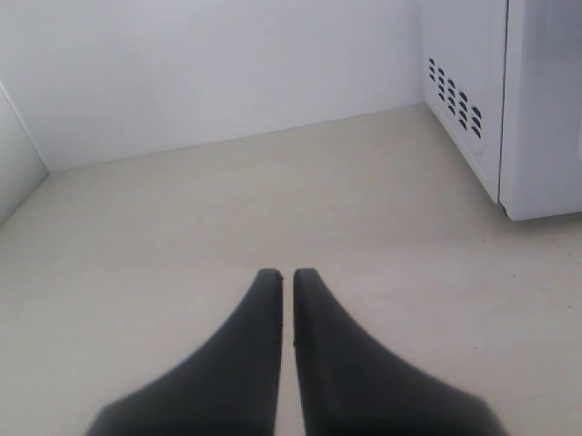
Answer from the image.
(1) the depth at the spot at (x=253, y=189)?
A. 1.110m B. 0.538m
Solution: B
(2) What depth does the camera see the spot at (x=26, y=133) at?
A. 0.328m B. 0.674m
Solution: B
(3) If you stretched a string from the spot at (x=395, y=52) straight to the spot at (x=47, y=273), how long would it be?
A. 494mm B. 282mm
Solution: A
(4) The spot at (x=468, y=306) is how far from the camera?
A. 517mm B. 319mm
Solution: B
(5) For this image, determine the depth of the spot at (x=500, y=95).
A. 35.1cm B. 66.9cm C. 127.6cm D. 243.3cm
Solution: A
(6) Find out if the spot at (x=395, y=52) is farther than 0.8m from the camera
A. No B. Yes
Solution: A
